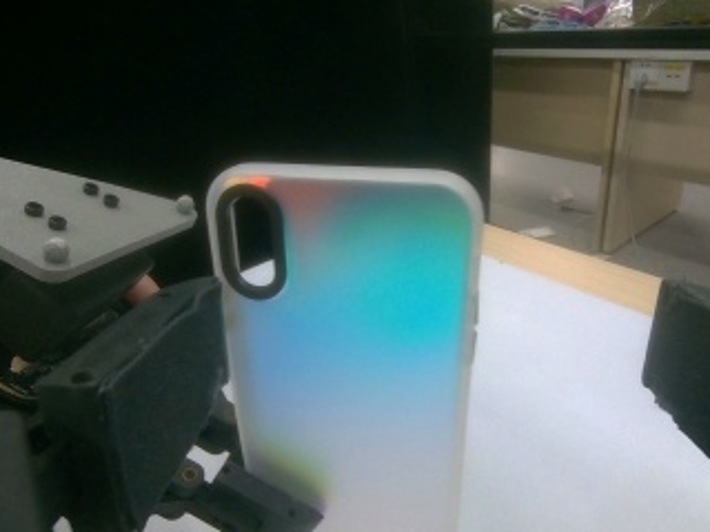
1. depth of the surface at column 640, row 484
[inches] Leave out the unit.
9.7
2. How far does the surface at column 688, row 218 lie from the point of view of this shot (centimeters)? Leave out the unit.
186.0
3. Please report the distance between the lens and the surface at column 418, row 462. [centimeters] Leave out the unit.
15.1
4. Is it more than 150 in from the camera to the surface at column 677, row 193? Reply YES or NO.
NO
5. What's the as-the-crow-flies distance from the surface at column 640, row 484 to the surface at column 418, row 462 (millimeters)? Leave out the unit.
172
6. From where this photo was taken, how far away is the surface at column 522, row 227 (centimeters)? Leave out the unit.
198.9
